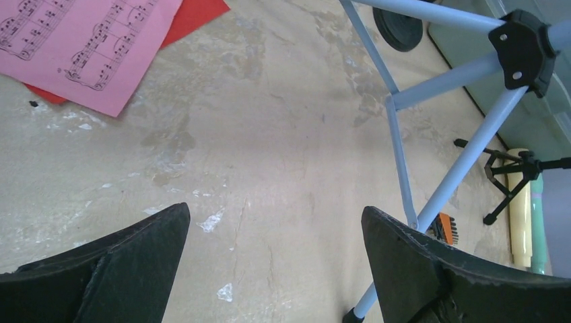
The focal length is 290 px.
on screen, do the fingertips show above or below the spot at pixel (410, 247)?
Above.
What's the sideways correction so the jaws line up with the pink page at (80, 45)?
Left: 17.3 cm.
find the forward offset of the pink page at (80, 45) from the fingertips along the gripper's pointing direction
Around 16.0 cm.
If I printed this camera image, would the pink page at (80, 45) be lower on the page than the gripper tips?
No.
